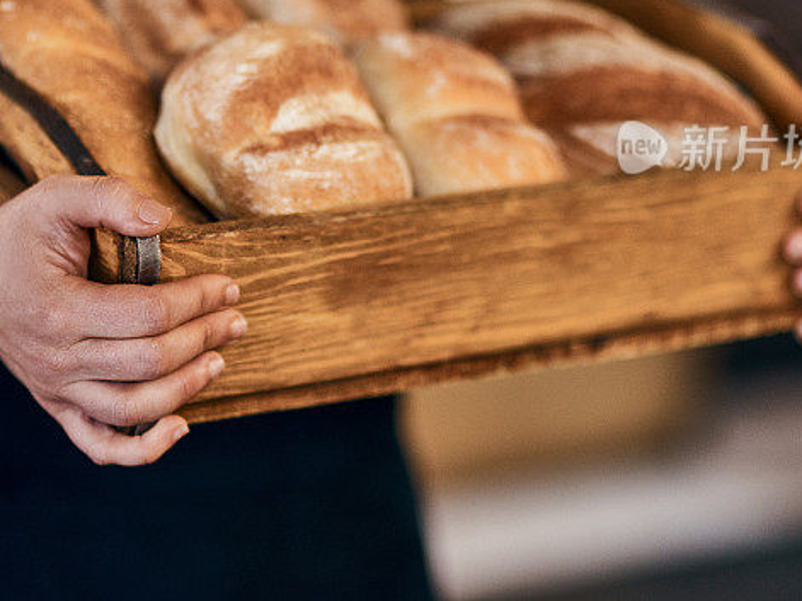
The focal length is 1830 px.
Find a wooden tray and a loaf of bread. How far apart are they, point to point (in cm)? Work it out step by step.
Wooden tray: pixel (414, 247), depth ≈ 84.6 cm
Loaf of bread: pixel (598, 77), depth ≈ 99.1 cm
Gap across the image ≈ 13.6 cm
Depth gap = 99.1 - 84.6 = 14.5 cm
Straight-line distance = sqrt(gap across the image^2 + depth gap^2) = sqrt(13.6^2 + 14.5^2) = 19.9 cm
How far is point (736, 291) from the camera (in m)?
0.954
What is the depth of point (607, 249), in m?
0.904
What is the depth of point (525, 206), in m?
0.869
